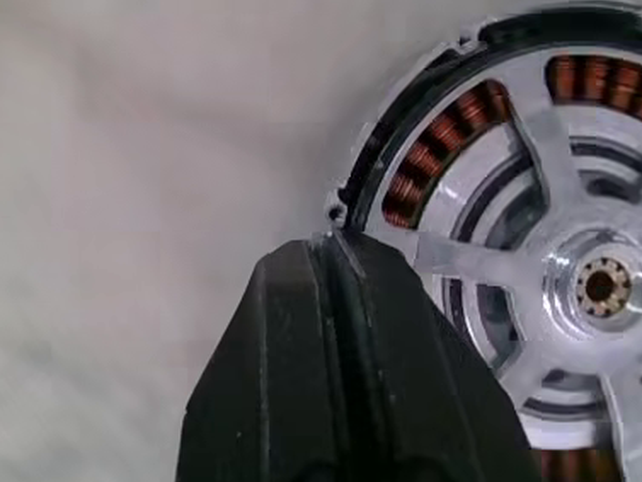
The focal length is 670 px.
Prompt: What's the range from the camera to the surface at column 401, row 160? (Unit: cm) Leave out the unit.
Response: 13.1

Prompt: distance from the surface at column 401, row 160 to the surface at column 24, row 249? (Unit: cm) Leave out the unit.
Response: 8.1

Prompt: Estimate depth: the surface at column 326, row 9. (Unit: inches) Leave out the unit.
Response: 5.9

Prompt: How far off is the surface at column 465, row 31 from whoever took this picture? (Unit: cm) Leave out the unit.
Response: 14.5

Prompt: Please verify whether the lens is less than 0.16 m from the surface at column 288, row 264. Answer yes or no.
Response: Yes

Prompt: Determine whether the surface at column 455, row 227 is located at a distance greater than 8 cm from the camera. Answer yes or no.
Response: Yes

